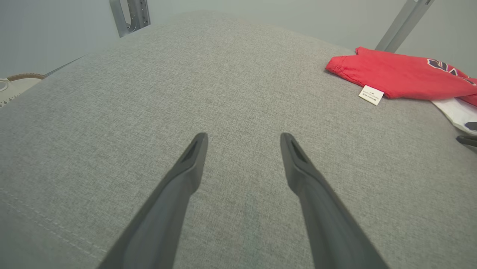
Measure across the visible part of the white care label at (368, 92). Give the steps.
True size ≈ 2.6 cm
Endpoints: (362, 89), (380, 99)
Size in the image = √((380 - 362)² + (99 - 89)²) = 21 px
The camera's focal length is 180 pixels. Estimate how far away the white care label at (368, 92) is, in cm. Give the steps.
Distance from the camera = focal length · true size / size in the image = 180 · 2.6 / 21 = 22.3 cm
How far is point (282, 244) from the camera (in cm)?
13.1
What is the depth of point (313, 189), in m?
0.070
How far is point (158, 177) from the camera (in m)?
0.147
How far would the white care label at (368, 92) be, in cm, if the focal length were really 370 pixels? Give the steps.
Distance from the camera = focal length · true size / size in the image = 370 · 2.6 / 21 = 45.8 cm
